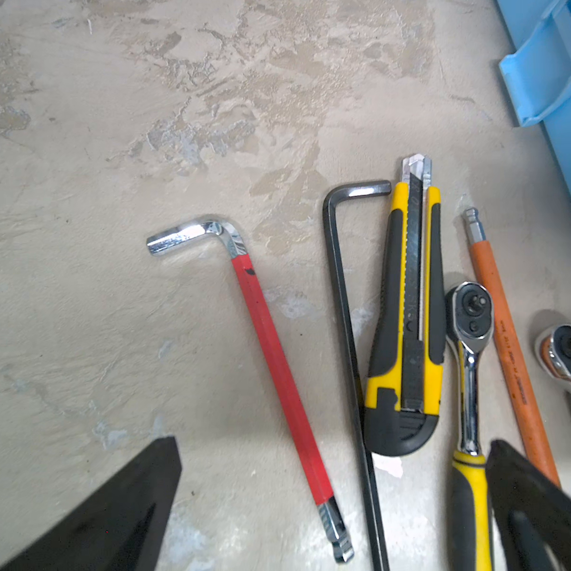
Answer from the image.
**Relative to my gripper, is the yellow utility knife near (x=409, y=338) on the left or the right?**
right

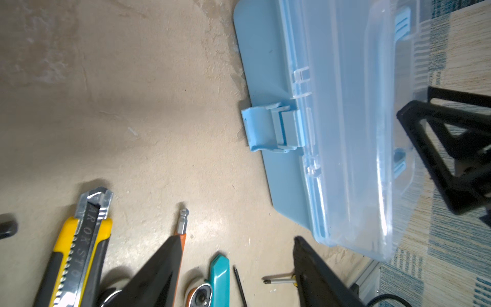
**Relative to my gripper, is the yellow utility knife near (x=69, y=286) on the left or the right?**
left

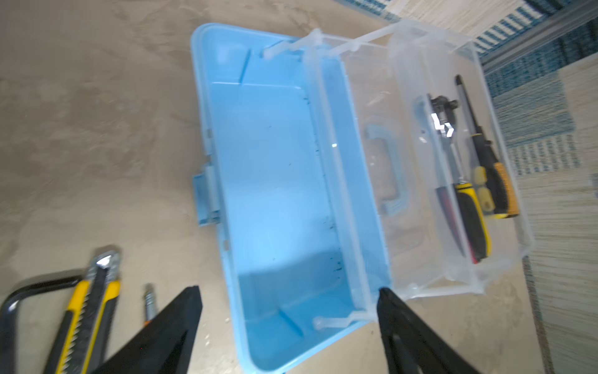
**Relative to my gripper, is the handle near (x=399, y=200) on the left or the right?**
right

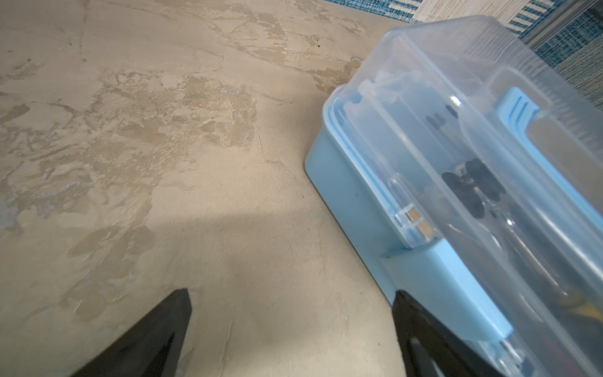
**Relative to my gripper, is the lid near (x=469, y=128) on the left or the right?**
right

